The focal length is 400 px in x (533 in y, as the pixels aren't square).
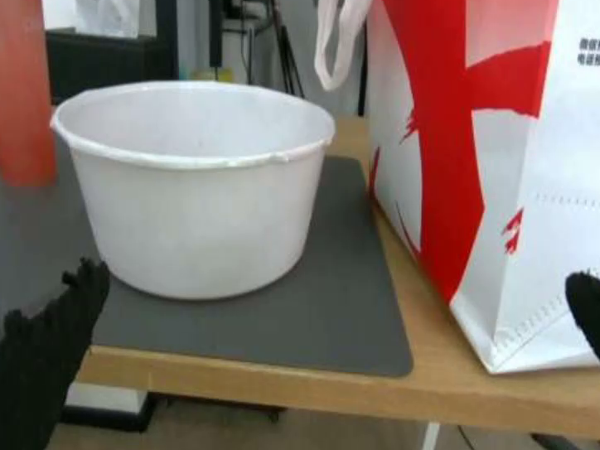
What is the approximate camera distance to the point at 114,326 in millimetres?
274

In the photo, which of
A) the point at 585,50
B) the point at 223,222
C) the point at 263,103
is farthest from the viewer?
the point at 263,103

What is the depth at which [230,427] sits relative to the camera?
4.123 feet

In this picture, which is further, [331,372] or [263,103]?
[263,103]

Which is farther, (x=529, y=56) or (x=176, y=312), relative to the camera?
(x=176, y=312)

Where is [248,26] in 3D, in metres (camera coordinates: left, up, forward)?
(0.243, 0.695, 1.909)

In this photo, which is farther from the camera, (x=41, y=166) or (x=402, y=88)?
(x=41, y=166)

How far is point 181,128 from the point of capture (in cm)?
44.9

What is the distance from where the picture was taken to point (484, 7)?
244 millimetres

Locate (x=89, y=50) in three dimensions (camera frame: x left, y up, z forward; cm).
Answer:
(36.8, 22.8, 70.8)

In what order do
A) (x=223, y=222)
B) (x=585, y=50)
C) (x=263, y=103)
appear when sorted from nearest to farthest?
(x=585, y=50)
(x=223, y=222)
(x=263, y=103)

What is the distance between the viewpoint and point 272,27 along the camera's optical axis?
254.1cm

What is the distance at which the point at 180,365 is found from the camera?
0.852 ft

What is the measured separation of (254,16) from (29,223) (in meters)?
1.915

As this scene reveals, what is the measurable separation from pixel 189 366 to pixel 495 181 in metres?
0.214

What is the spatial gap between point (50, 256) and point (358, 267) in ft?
0.924

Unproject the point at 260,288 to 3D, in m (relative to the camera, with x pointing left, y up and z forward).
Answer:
(0.033, -0.040, 0.331)

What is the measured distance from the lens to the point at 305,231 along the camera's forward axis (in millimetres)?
348

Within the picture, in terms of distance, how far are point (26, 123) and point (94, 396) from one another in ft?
3.166

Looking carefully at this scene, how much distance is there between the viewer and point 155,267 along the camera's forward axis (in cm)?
29.2

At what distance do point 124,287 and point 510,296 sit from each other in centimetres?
27.7

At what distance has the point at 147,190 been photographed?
26.4 centimetres

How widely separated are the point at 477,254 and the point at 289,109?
8.72 inches
